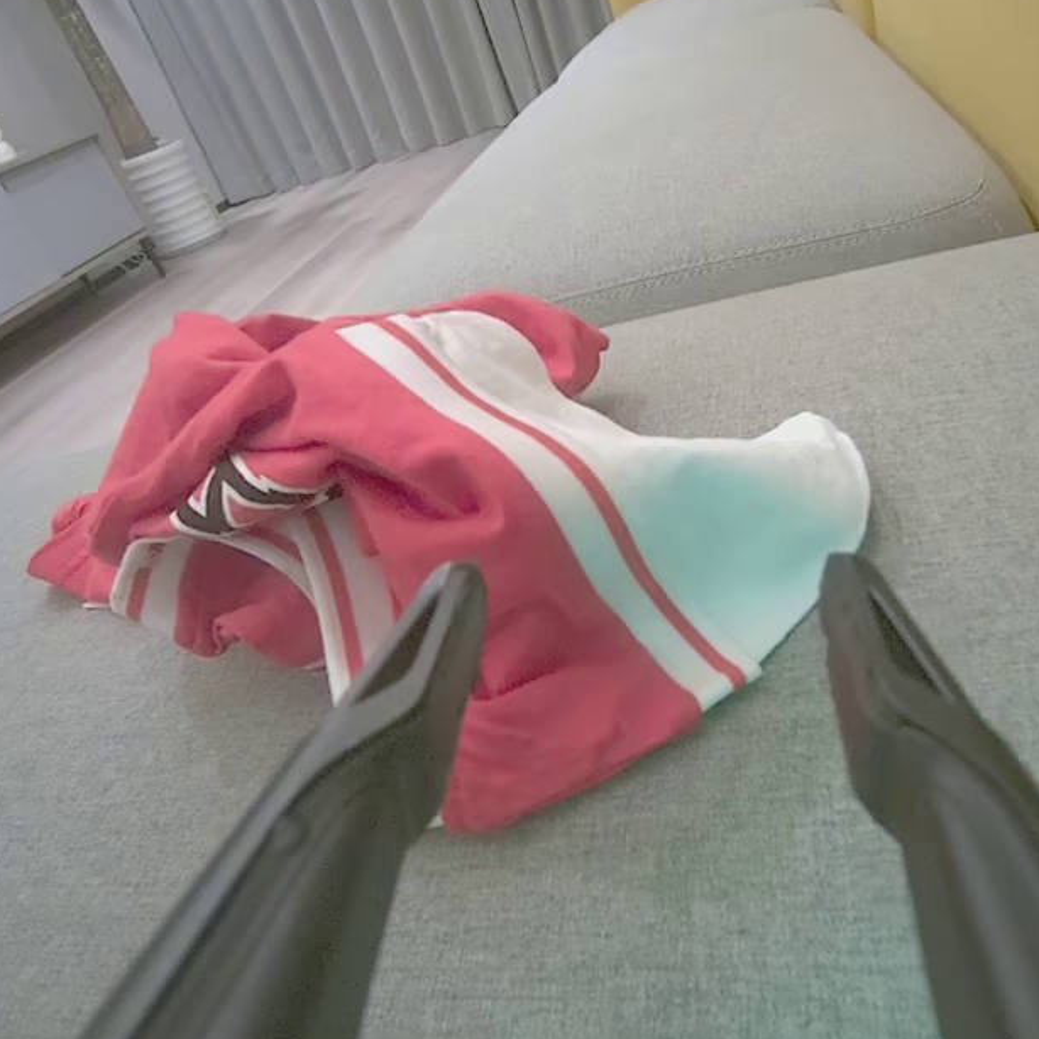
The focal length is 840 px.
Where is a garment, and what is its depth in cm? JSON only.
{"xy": [439, 501], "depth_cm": 17.4}
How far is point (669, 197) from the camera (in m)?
0.633
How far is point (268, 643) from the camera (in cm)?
22.4
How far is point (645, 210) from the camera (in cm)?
62.5
